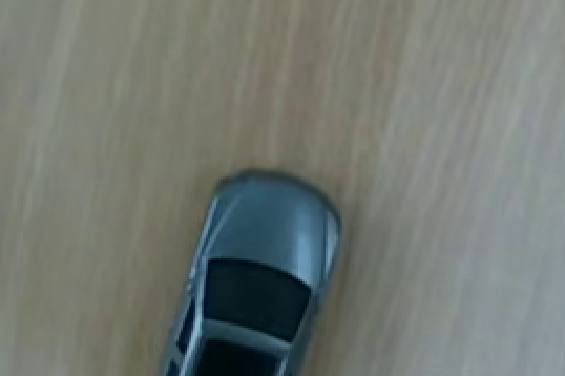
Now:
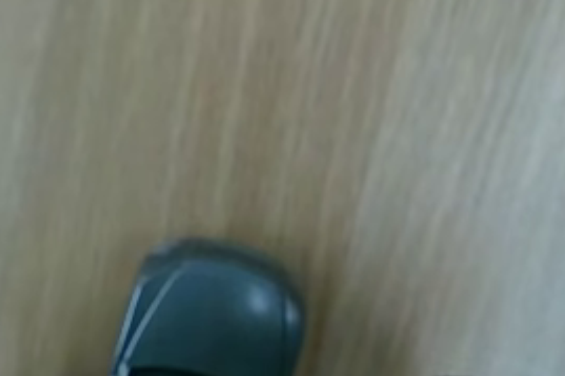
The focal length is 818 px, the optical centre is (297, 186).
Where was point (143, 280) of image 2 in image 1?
[218, 196]
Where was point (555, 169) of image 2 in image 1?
[531, 121]
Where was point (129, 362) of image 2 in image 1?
[208, 254]
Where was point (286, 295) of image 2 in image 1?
[327, 211]
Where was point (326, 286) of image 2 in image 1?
[355, 213]
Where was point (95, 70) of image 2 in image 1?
[179, 44]
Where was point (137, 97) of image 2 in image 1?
[210, 65]
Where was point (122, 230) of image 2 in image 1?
[197, 167]
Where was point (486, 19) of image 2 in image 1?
[475, 7]
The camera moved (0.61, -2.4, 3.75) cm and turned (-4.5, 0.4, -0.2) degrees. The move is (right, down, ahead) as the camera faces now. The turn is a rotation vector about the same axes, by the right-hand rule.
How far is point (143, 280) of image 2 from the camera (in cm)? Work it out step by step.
Same point in image 1: (218, 196)
Lens distortion: small
With the camera's turn undone = (218, 196) rotated by (4.5, -0.4, 0.2) degrees = (212, 131)
Disparity in y = 131 - 280 = -149 px
Pixels from centre = 131 - 186 = -55 px
Depth = (focal length * move down - pixels from centre * move ahead) / disparity = (818 * (-2.4) - (-55) * 3.75) / (-149) = (-1963.2 - (-206.25)) / (-149) = -1756.95 / (-149) = 11.8 cm
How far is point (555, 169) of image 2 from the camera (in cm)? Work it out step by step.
Same point in image 1: (531, 121)
Lens distortion: small
With the camera's turn undone = (531, 121) rotated by (4.5, -0.4, 0.2) degrees = (527, 57)
Disparity in y = 57 - 169 = -112 px
Pixels from centre = 57 - 186 = -129 px
Depth = (focal length * move down - pixels from centre * move ahead) / disparity = (818 * (-2.4) - (-129) * 3.75) / (-112) = (-1963.2 - (-483.75)) / (-112) = -1479.45 / (-112) = 13.2 cm
